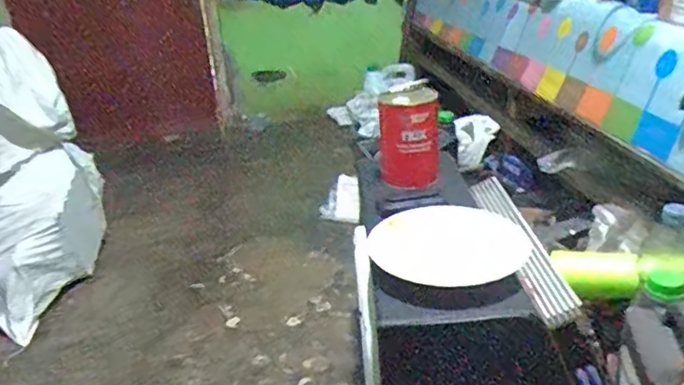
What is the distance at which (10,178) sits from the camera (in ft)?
4.286

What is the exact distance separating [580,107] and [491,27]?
529 mm

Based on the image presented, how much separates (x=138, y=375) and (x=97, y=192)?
55.4cm

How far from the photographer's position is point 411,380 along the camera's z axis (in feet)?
2.305

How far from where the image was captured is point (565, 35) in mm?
1296

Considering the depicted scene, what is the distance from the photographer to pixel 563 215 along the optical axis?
1.318 metres

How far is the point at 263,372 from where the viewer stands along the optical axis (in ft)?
3.880

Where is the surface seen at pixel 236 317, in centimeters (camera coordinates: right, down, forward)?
(-23.9, 28.2, 131.1)

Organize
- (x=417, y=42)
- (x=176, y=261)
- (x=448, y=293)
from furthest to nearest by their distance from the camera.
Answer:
1. (x=417, y=42)
2. (x=176, y=261)
3. (x=448, y=293)

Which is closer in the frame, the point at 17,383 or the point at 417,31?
the point at 17,383

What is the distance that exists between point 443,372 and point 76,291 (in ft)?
3.357

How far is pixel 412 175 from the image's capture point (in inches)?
37.50

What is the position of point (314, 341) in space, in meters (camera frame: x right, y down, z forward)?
(-0.057, 0.308, 1.200)

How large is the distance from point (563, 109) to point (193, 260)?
102.1 centimetres

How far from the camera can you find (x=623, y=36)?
1.088 metres

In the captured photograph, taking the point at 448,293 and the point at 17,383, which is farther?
the point at 17,383

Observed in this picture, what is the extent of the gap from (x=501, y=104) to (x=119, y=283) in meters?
1.151

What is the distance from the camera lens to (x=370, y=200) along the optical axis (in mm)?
995

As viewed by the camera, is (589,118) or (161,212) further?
(161,212)

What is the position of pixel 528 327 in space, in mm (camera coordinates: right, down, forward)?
(224, 162, 696)

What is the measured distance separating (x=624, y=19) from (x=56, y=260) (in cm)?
135.1

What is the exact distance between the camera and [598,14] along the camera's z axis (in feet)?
3.978

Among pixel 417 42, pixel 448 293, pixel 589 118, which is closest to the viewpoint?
pixel 448 293
